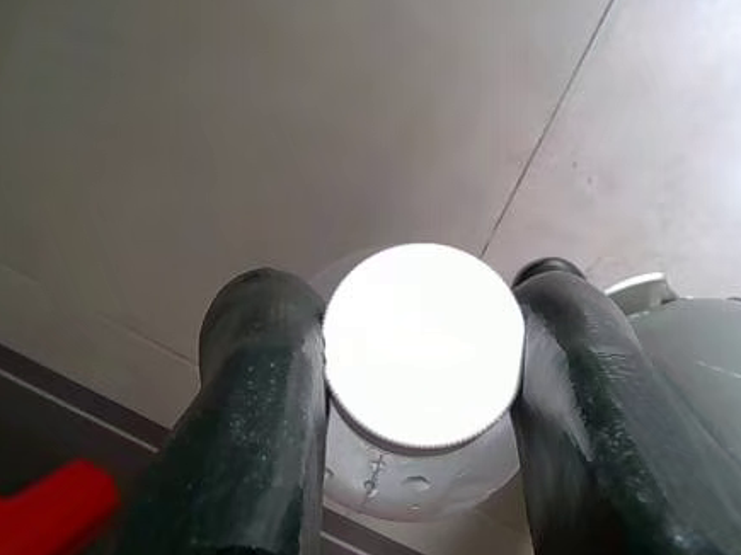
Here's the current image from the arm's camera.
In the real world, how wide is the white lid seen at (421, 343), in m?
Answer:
roughly 0.026 meters
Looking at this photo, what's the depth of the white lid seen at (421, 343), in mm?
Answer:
roughly 90 millimeters
